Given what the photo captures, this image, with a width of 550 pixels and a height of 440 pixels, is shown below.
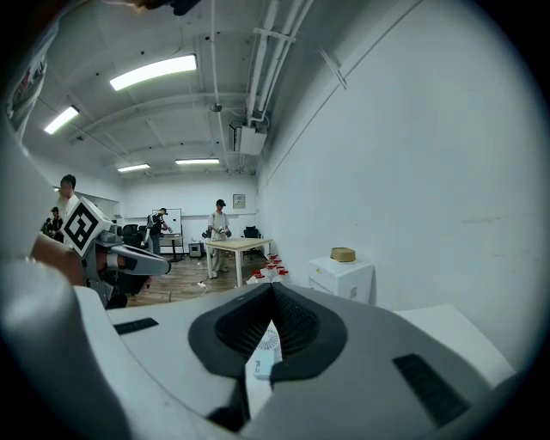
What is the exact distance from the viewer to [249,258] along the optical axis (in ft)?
12.93

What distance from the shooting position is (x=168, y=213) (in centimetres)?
390.0

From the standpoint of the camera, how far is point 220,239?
273.5 cm

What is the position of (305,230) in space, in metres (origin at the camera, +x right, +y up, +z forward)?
(0.364, -0.149, 1.444)

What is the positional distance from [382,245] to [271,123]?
3007 millimetres

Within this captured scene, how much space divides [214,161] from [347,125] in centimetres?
334.0

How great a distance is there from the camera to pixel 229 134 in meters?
2.40

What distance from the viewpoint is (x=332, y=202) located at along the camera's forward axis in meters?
1.00

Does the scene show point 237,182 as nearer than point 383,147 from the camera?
No

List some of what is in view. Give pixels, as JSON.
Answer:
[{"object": "fan", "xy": [264, 348]}]

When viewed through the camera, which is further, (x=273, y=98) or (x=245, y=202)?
(x=245, y=202)

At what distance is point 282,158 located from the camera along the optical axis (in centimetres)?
212.8

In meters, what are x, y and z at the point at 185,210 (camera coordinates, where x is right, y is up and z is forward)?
(-3.149, 0.235, 4.156)

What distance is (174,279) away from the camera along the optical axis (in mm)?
2166

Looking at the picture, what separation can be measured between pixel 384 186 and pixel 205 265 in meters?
3.92

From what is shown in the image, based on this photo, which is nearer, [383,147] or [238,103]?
[383,147]

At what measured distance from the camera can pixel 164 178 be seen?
3978 mm

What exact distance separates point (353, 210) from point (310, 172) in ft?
2.25
